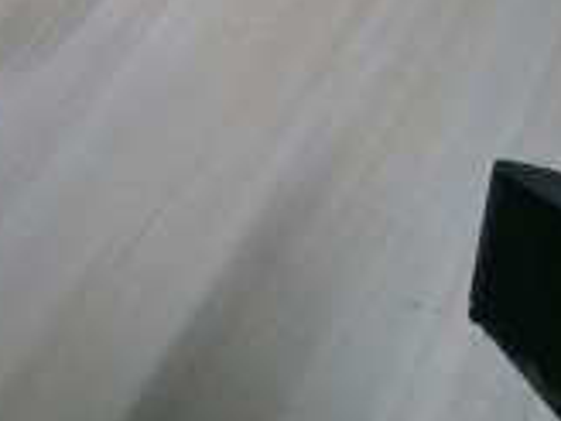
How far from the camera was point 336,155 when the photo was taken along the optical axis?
0.543 feet

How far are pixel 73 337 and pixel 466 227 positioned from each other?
8.5cm

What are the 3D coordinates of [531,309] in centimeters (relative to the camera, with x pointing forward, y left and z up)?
(9.5, -2.8, -1.1)

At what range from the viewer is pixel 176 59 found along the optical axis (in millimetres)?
164

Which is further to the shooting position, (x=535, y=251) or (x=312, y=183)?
(x=312, y=183)

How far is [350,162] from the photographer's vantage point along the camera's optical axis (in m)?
0.166

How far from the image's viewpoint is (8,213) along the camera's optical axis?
5.58 inches

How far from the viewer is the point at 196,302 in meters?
0.146

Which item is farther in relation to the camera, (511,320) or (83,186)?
(83,186)

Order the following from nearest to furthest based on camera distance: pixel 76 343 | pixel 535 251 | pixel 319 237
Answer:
1. pixel 535 251
2. pixel 76 343
3. pixel 319 237

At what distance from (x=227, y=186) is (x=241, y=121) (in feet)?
0.052

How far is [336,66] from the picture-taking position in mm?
174

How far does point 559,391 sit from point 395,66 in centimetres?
10.1

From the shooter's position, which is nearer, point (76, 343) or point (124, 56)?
point (76, 343)

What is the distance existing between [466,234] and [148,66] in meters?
0.076

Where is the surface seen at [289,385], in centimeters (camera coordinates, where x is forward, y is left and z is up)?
(14.5, -0.1, -3.3)

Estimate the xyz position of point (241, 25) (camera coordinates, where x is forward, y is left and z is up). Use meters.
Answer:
(0.172, 0.009, 0.043)

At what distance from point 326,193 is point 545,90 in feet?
0.201

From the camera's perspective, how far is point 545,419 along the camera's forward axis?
0.156 meters

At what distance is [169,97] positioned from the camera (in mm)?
160

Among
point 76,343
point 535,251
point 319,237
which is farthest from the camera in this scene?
point 319,237

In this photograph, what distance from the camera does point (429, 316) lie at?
0.157m

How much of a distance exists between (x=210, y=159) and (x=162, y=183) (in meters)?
0.012
